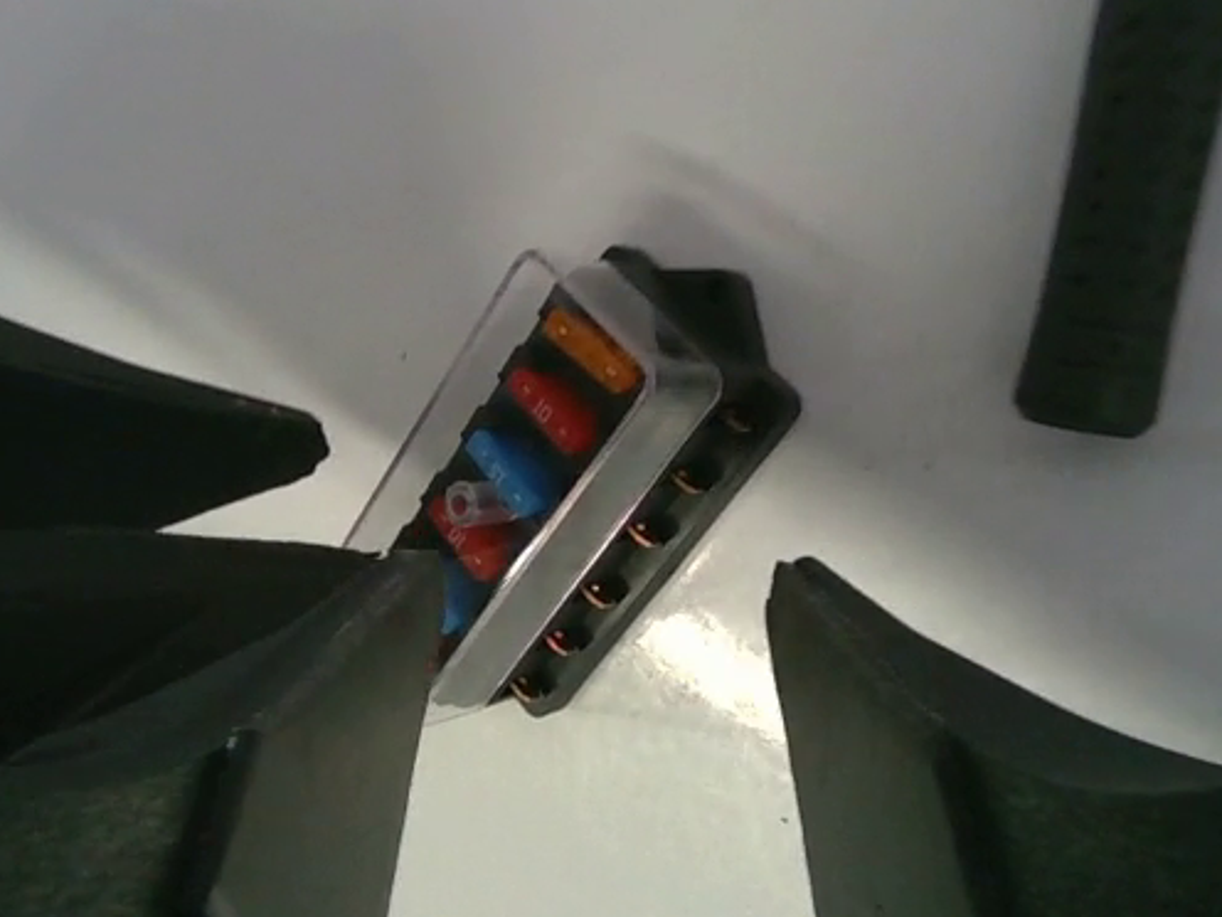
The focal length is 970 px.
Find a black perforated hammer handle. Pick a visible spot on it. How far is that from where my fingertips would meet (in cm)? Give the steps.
Where the fingertips would meet: at (586, 575), depth ≈ 14.9 cm
Black perforated hammer handle: at (1171, 8), depth ≈ 13.3 cm
Ahead = object depth - fingertip depth = 13.3 - 14.9 = -1.6 cm
Right of the fingertips ≈ 8.2 cm
Down from the fingertips ≈ -8.0 cm
Distance = √(ahead² + right² + down²) = √((-1.6)² + 8.2² + (-8.0)²) = 11.6 cm
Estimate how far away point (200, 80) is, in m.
0.280
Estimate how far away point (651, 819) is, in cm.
20.8
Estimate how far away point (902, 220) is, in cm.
17.0
